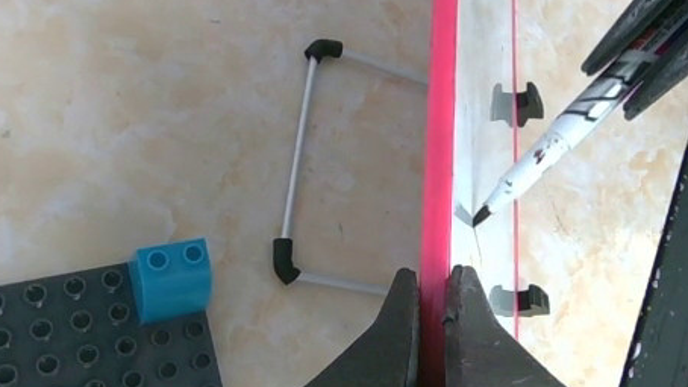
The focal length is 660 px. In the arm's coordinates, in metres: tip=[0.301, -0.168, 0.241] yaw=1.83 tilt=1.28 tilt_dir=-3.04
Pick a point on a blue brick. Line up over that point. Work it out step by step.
Blue brick: at (170, 270)
Spot straight below the gripper: (239, 377)
Error right in the image ≈ -0.044 m
Error up in the image ≈ 0.041 m
Image right, in the arm's axes = (cos(yaw), sin(yaw)) = (cos(1.83), sin(1.83)) = (-0.256, 0.967)
Image up, in the arm's axes = (-sin(yaw), cos(yaw)) = (-0.967, -0.256)
Move = error right · image right + error up · image up = -0.044 · (-0.256, 0.967) + 0.041 · (-0.967, -0.256) = (-0.028, -0.053) m
Target = tip + move = (0.301, -0.168) + (-0.028, -0.053) = (0.273, -0.221) m
Distance to move = √((-0.028)² + (-0.053)²) = 0.060 m
Lined up before the move (within 0.02 m)? 0.060 ≥ 0.02, so no
